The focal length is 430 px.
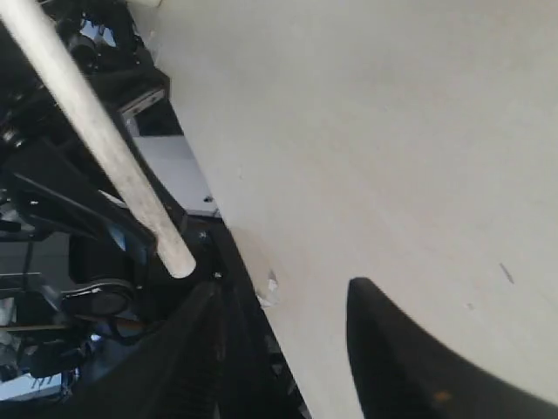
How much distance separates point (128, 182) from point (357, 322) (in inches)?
4.93

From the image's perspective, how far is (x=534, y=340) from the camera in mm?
243

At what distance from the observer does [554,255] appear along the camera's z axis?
0.242 meters

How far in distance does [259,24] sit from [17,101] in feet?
1.428

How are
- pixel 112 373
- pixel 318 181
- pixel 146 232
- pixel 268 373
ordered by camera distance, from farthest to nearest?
pixel 268 373 → pixel 318 181 → pixel 146 232 → pixel 112 373

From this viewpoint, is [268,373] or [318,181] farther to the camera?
[268,373]

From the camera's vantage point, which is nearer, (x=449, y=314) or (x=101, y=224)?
(x=101, y=224)

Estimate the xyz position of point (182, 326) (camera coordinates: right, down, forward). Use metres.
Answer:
(-0.020, 0.028, 0.091)

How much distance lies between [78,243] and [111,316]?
8.7cm

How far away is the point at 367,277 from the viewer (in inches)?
13.98

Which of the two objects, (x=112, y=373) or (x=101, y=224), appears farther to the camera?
(x=101, y=224)

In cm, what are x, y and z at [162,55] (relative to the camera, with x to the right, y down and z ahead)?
(-25.8, -30.8, 96.6)

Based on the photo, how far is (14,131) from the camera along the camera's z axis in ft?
0.677

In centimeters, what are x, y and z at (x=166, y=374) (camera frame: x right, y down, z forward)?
(-1.9, 3.1, 7.4)

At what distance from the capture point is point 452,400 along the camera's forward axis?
0.209 feet

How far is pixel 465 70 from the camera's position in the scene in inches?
12.20

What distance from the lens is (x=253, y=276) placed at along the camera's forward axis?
50.2 centimetres

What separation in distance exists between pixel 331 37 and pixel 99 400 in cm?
43.5

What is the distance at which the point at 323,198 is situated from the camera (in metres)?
0.420

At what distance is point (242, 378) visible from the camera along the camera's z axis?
1.584 feet

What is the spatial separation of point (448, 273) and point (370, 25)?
9.36 inches

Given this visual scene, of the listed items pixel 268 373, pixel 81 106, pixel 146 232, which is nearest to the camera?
pixel 81 106

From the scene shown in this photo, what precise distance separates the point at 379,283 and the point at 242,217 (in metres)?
0.241
